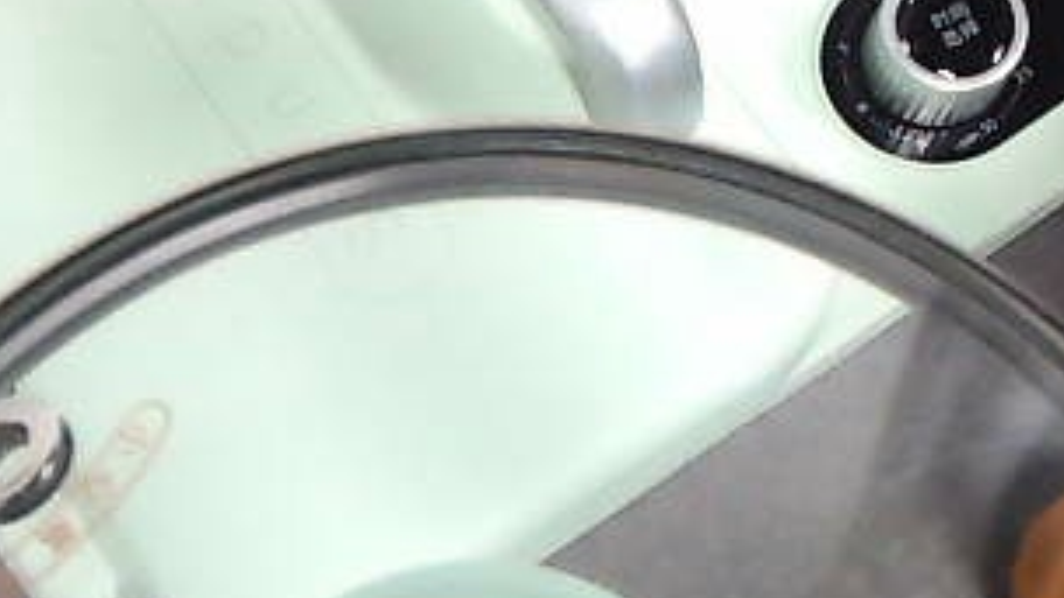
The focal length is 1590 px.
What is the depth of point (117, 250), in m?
0.17
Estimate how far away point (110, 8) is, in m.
0.35
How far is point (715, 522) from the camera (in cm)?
40.7
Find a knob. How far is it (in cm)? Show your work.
Position in the image: (943, 47)
Edge pixels: (877, 8), (1014, 76)
Apparent size = sqrt((1014 - 877)^2 + (76 - 8)^2) = 153 px
Physical size ≈ 3.3 cm
Distance from the camera = focal length * physical size / apparent size = 1590 * 3.3 / 153 = 34.3 cm
